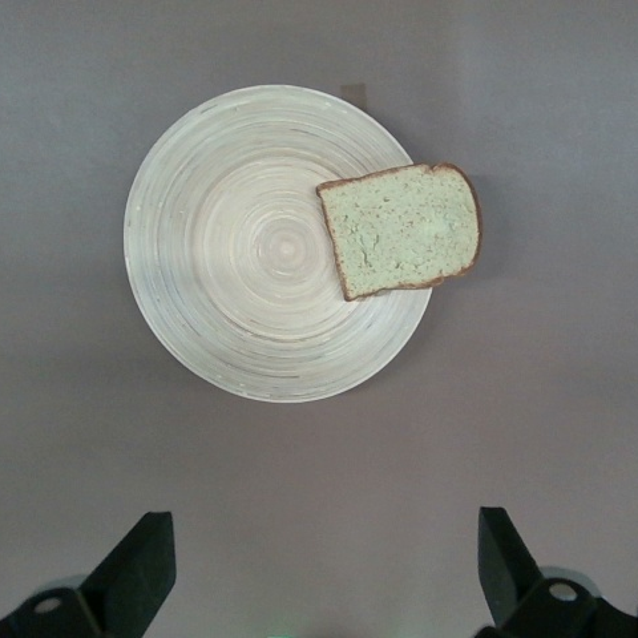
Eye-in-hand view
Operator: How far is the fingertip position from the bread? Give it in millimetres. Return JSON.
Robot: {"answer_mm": 343}
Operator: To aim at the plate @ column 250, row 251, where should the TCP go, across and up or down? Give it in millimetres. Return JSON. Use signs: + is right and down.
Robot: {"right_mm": -104, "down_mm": -104}
